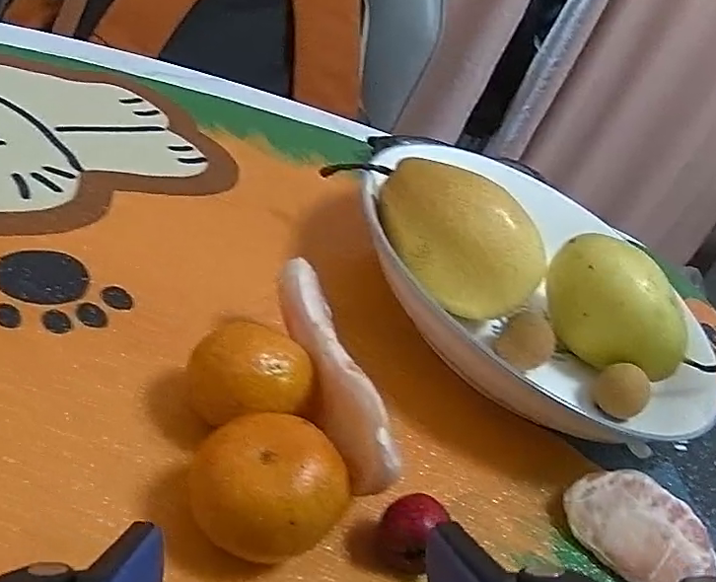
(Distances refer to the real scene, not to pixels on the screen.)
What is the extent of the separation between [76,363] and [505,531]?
164 mm

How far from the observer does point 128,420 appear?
8.81 inches

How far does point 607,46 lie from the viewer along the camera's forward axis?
1.583m

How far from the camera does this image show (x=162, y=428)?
228mm

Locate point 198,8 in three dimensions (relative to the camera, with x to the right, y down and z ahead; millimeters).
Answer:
(-144, -269, 645)

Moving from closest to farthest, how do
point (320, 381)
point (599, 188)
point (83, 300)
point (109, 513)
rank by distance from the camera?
point (109, 513) → point (320, 381) → point (83, 300) → point (599, 188)

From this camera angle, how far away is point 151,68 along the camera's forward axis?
43.7 cm

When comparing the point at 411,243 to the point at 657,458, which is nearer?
the point at 411,243

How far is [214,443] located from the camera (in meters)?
0.194

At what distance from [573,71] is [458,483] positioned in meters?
1.547

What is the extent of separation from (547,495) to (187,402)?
147 mm

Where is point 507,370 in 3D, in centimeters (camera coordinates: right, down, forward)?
(5.4, 2.8, 26.2)

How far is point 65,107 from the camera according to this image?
0.360 metres

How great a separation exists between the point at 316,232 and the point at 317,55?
0.368m

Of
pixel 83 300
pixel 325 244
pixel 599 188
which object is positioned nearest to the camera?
pixel 83 300

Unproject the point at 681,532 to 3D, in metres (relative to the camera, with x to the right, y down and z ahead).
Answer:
(0.132, 0.093, 0.263)

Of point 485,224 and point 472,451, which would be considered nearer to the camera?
point 472,451

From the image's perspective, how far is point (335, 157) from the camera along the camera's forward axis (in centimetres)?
43.8

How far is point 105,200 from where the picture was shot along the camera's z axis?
309 mm

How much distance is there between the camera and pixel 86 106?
0.370 meters

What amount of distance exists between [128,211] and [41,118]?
8.6 centimetres

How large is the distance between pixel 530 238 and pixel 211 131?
0.189 metres

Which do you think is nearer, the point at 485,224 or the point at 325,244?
the point at 485,224
